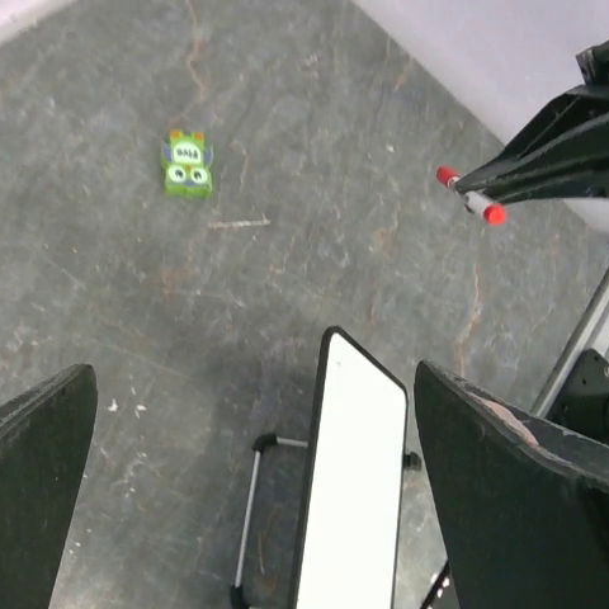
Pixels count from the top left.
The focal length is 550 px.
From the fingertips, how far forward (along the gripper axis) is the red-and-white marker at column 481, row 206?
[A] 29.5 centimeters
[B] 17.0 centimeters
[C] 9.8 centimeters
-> [B] 17.0 centimeters
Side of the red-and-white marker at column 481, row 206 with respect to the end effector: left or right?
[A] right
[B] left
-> [A] right
